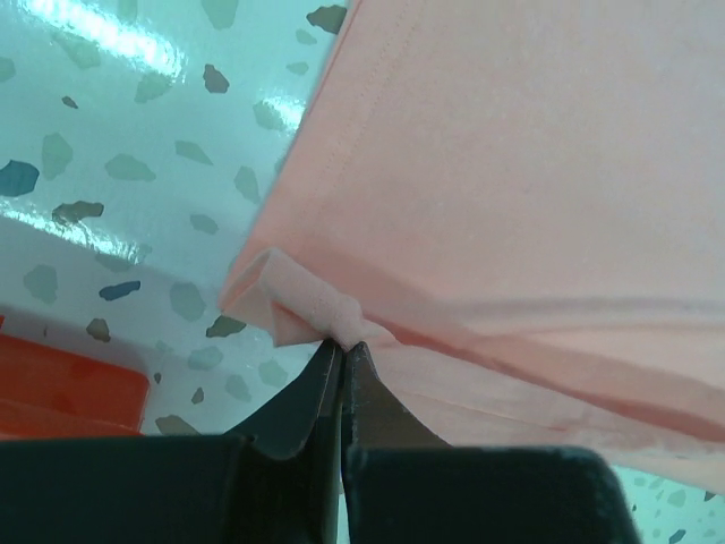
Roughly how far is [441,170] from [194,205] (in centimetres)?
10.9

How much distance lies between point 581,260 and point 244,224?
0.577 ft

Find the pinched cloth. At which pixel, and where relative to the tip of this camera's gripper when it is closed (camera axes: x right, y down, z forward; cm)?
(306,300), offset (-1.4, -1.5, 1.0)

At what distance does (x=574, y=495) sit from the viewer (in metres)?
0.031

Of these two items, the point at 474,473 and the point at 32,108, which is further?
the point at 32,108

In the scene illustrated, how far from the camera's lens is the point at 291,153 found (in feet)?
0.604

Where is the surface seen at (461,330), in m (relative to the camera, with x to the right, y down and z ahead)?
(0.048, 0.029, 0.231)

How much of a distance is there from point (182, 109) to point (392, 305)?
12.4 centimetres

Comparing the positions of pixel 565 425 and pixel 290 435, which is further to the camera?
pixel 565 425

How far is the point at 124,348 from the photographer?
0.621 feet

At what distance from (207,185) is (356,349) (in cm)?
9.9

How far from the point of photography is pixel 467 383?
22.6cm

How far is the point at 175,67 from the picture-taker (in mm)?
164

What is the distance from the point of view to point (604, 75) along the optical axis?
0.210 meters

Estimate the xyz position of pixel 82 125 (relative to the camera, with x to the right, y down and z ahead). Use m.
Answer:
(-0.107, -0.056, 0.162)

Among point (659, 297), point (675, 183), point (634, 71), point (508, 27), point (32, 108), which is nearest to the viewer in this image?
point (32, 108)

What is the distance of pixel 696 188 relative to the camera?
0.801 feet

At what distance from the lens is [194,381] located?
202 mm
